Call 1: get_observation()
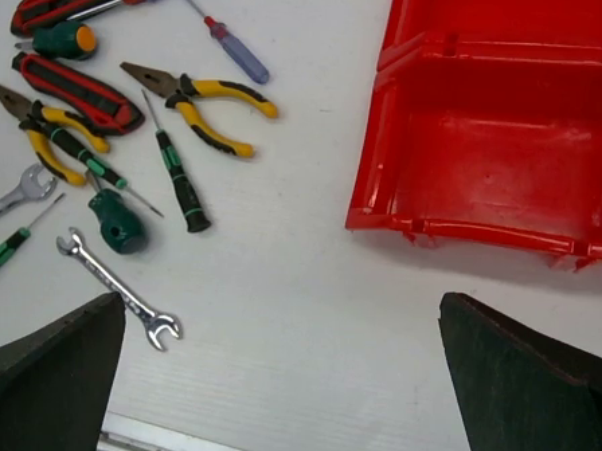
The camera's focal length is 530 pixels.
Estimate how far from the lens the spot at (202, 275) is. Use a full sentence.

The camera is separated from the spot at (202, 275) by 42.6 centimeters.

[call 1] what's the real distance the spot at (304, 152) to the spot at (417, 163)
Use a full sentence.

The 3D distance between the spot at (304, 152) and the spot at (417, 163) comes to 8.9 centimeters.

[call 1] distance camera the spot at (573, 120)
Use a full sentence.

The depth at the spot at (573, 120) is 35.9 centimeters.

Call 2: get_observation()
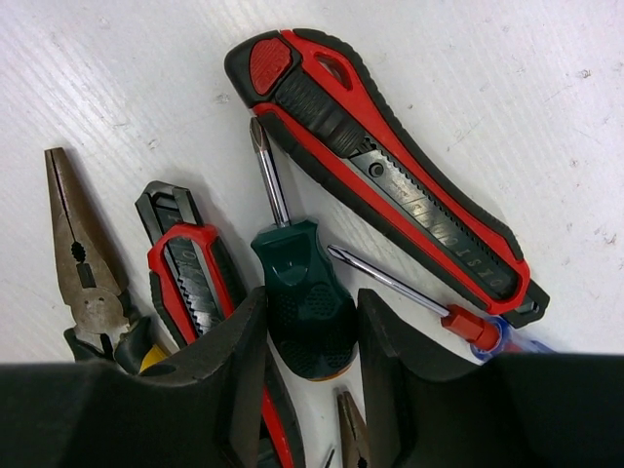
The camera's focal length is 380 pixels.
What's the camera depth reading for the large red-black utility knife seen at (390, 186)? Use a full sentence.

The camera sees the large red-black utility knife seen at (390, 186) at a depth of 13.5 centimeters.

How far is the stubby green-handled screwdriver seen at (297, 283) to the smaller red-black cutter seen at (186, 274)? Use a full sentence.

Taking depth into account, the stubby green-handled screwdriver seen at (297, 283) and the smaller red-black cutter seen at (186, 274) are 4.1 centimeters apart.

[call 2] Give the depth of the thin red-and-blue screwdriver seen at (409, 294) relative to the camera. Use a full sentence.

The thin red-and-blue screwdriver seen at (409, 294) lies at roughly 16.0 centimeters from the camera.

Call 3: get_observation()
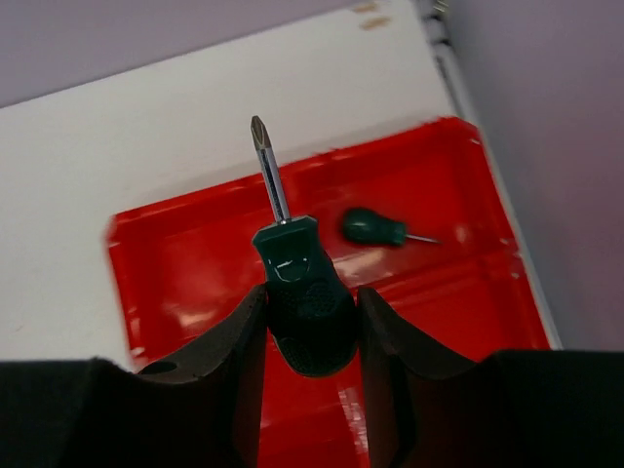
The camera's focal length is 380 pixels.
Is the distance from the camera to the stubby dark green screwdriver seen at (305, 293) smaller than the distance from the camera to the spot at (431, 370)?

No

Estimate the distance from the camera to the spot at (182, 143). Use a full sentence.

Measured from the camera, the spot at (182, 143) is 37.7 centimeters away.

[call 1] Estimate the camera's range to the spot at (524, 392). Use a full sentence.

Seen from the camera, the spot at (524, 392) lies at a depth of 9.8 centimeters.

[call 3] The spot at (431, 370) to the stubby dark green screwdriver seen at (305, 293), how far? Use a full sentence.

The distance of the spot at (431, 370) from the stubby dark green screwdriver seen at (305, 293) is about 6.8 centimeters.

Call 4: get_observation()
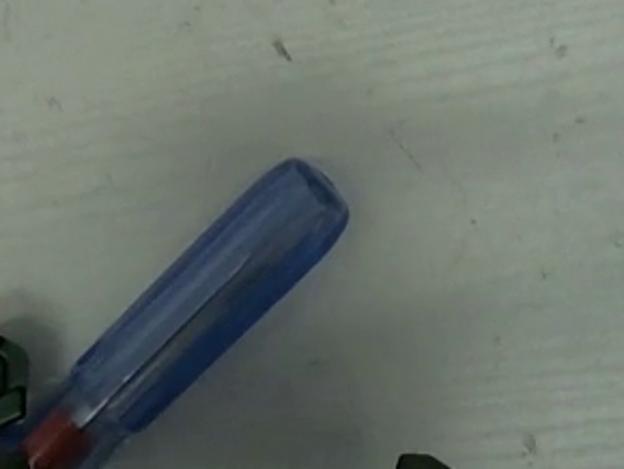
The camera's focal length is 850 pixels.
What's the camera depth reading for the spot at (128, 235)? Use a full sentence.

From where the picture was taken, the spot at (128, 235) is about 16.5 centimeters away.

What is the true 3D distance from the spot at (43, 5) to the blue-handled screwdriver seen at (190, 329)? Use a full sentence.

The spot at (43, 5) and the blue-handled screwdriver seen at (190, 329) sit about 6.8 centimeters from each other.

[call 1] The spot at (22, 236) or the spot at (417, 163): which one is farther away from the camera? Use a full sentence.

Between the spot at (22, 236) and the spot at (417, 163), the greater distance from the camera belongs to the spot at (22, 236).

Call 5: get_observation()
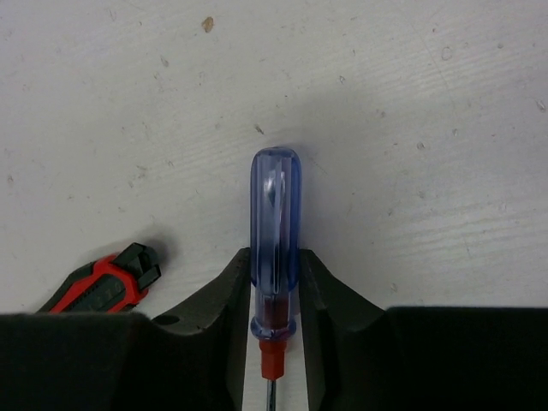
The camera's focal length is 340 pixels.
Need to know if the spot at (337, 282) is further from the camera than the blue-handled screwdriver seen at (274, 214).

No

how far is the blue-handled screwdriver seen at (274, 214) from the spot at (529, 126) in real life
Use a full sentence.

The spot at (529, 126) and the blue-handled screwdriver seen at (274, 214) sit about 10.2 centimeters from each other.

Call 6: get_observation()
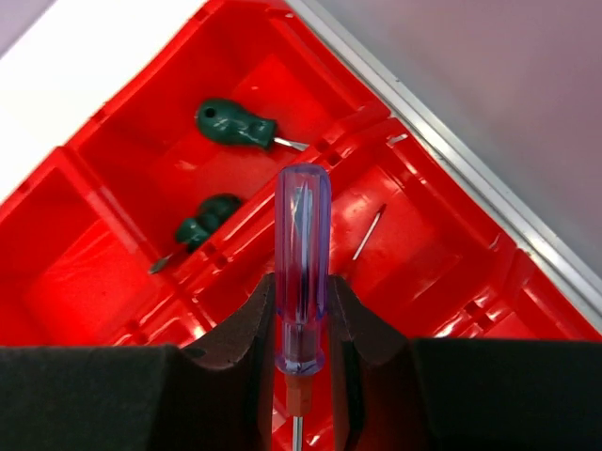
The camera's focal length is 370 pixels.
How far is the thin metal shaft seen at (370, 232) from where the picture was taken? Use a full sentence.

Measured from the camera, the thin metal shaft seen at (370, 232) is 27.9 centimeters away.

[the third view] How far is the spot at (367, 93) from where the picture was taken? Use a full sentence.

The spot at (367, 93) is at a depth of 38.4 centimeters.

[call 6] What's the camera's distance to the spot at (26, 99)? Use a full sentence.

The spot at (26, 99) has a depth from the camera of 32.4 centimeters.

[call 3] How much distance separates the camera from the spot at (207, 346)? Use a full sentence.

In camera coordinates, the spot at (207, 346) has a depth of 8.8 centimeters.

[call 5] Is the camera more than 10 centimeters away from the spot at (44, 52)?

Yes

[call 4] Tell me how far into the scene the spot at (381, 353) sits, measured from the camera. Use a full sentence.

The z-distance from the camera to the spot at (381, 353) is 16.8 centimeters.

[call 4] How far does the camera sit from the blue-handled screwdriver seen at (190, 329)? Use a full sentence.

From where the picture was taken, the blue-handled screwdriver seen at (190, 329) is about 15.4 centimeters away.

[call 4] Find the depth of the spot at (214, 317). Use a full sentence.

The spot at (214, 317) has a depth from the camera of 15.4 centimeters.

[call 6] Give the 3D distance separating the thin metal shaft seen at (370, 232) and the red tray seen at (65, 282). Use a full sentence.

The thin metal shaft seen at (370, 232) and the red tray seen at (65, 282) are 25.4 centimeters apart.

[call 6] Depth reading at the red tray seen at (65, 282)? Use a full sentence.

The red tray seen at (65, 282) has a depth from the camera of 30.5 centimeters.

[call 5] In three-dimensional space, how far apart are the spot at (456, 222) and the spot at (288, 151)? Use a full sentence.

Taking depth into account, the spot at (456, 222) and the spot at (288, 151) are 7.5 centimeters apart.

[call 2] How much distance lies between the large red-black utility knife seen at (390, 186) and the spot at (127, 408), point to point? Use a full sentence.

The segment joining the large red-black utility knife seen at (390, 186) and the spot at (127, 408) has a length of 11.0 centimeters.

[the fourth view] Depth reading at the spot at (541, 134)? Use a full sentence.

As far as I can tell, the spot at (541, 134) is 16.6 centimeters from the camera.

